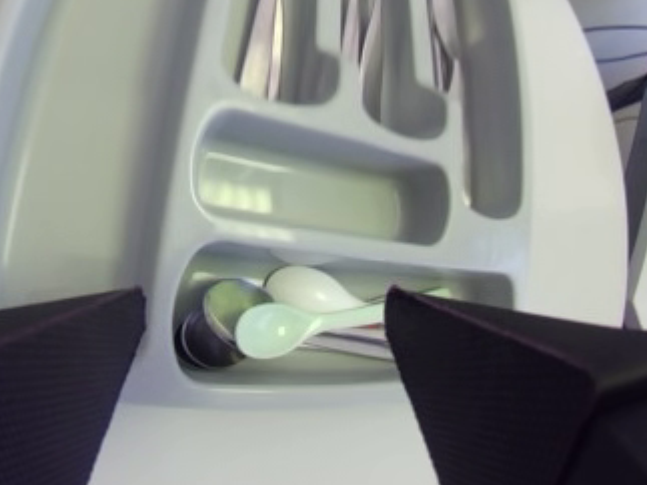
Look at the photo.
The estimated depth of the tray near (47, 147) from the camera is 169 mm.
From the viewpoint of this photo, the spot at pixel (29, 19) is 139 mm away.
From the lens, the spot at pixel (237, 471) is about 201 mm away.
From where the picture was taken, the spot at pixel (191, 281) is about 192 mm away.
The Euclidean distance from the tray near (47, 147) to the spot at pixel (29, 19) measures 57 mm.
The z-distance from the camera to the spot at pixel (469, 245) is 228 mm.
